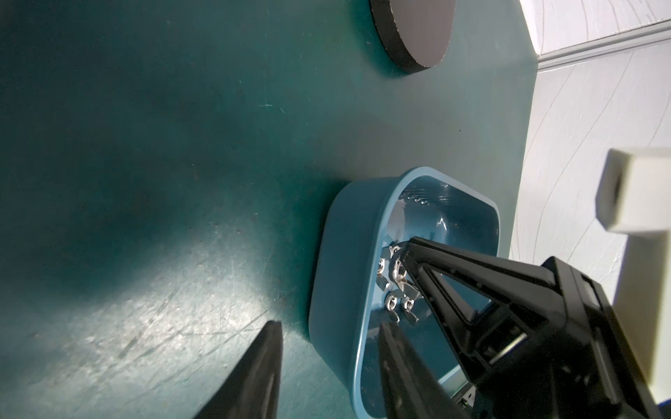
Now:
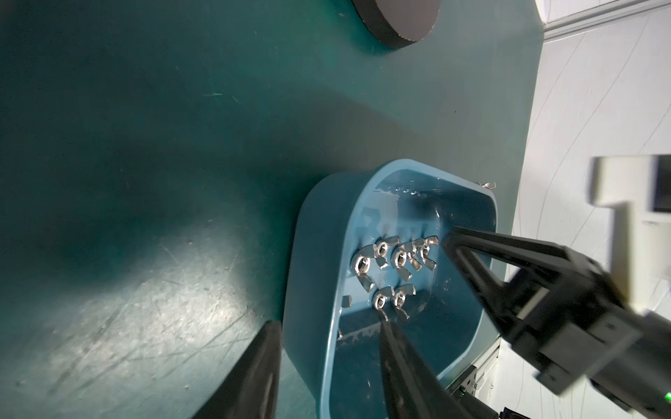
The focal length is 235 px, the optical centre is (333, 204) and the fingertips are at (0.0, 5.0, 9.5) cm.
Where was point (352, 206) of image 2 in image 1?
[384, 207]
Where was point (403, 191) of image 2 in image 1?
[414, 199]
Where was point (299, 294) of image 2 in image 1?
[326, 287]
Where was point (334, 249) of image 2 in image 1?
[367, 246]
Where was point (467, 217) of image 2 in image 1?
[471, 227]
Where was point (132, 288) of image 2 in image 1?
[191, 268]
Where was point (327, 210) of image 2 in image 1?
[359, 208]
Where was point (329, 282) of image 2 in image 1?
[360, 278]
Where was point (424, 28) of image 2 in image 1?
[437, 56]
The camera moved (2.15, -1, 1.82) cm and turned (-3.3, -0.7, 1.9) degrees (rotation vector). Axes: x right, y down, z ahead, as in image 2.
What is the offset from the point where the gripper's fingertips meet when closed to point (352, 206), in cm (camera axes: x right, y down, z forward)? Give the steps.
Same point in image 1: (384, 207)
Lens distortion: small
With the camera's turn undone = (384, 207) rotated by (3.3, 0.7, -1.9) degrees = (387, 192)
Disparity in x = 387 − 352 = 35 px
Pixels from centre = 387 − 333 = 54 px
Depth = (focal length × move right − pixels from centre × move ahead) ÷ disparity = (235 × 2.15 − 54 × 1.82) ÷ 35 = (505.25 − 98.28) ÷ 35 = 406.97 ÷ 35 = 11.6 cm
Right of the camera = (x − centre x) × depth ÷ focal length = (352 − 333) × 11.6 ÷ 235 = 0.9 cm
Down from the camera = (y − centre y) × depth ÷ focal length = (206 − 204) × 11.6 ÷ 235 = 0.1 cm
Offset = (right, down, depth) − fingertips = (0.9, 0.1, 11.6) − (0.0, 5.0, 9.5) = (0.9, -4.9, 2.1) cm
If I closed now, would that point be between the fingertips? no
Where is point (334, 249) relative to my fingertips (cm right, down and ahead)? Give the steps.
Same point in image 1: (367, 246)
Lens distortion: small
With the camera's turn undone = (367, 246) rotated by (3.3, 0.7, -1.9) degrees = (371, 231)
Disparity in x = 371 − 334 = 37 px
Pixels from centre = 371 − 333 = 38 px
Depth = (focal length × move right − pixels from centre × move ahead) ÷ disparity = (235 × 2.15 − 38 × 1.82) ÷ 37 = (505.25 − 69.16) ÷ 37 = 436.09 ÷ 37 = 11.8 cm
Right of the camera ≈ 0.1 cm
Down from the camera ≈ 2.1 cm
Offset = (right, down, depth) − fingertips = (0.1, 2.1, 11.8) − (0.0, 5.0, 9.5) = (0.1, -2.9, 2.3) cm
If I closed now, would that point be between the fingertips? no
